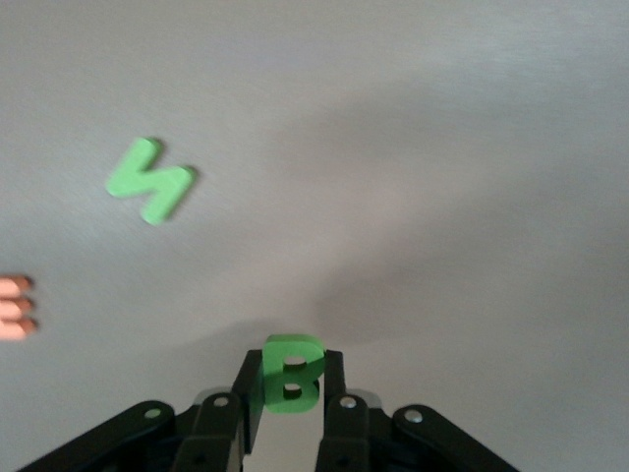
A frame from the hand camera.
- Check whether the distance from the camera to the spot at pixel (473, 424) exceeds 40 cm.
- no
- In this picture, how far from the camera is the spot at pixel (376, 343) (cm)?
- Estimated at 20.1 cm.
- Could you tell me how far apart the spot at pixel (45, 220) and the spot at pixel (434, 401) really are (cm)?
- About 22.4 cm, straight-line.
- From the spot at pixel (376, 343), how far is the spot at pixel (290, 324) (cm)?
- Approximately 4.7 cm.
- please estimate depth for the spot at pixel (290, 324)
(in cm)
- The spot at pixel (290, 324) sits about 19.9 cm away.
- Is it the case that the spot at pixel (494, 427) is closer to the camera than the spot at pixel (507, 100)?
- no
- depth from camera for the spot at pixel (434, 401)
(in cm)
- Looks like 20.8 cm.
